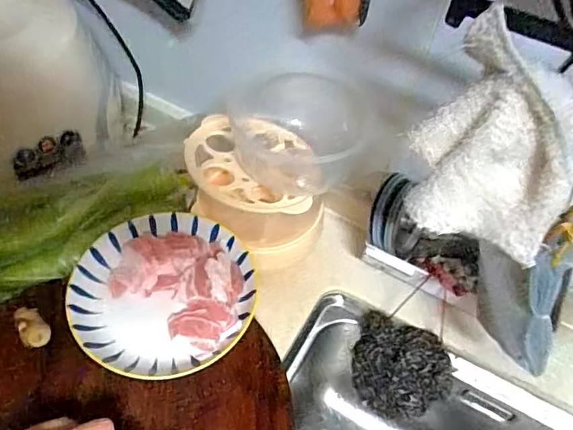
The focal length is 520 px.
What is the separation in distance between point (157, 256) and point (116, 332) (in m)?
0.08

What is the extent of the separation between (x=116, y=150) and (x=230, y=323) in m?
0.24

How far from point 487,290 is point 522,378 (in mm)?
166

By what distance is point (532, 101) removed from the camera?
10.49 inches

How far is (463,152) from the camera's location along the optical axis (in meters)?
0.30

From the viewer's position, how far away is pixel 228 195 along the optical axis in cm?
51.2

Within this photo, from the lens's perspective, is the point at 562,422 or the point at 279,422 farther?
the point at 562,422

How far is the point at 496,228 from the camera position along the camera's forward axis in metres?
0.32

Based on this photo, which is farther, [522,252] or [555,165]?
[522,252]

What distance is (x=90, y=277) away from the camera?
0.51 metres

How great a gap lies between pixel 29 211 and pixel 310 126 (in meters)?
0.29

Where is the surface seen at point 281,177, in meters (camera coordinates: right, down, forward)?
(-0.005, -0.037, 0.524)

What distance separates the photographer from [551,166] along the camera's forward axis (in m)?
0.28

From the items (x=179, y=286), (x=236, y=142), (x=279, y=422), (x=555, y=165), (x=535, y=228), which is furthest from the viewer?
(x=236, y=142)

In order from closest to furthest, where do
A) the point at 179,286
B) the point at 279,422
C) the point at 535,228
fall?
the point at 535,228, the point at 279,422, the point at 179,286

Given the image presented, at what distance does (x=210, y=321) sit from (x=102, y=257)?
13.3 centimetres

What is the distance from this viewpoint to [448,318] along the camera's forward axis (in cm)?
57.4

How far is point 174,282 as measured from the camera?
1.684ft

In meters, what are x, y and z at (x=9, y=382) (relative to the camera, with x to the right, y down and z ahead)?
(-0.248, 0.150, 0.467)

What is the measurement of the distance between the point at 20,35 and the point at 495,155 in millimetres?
457

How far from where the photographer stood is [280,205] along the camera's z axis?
0.52 metres

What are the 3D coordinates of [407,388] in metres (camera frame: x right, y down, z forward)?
(0.122, 0.176, 0.529)
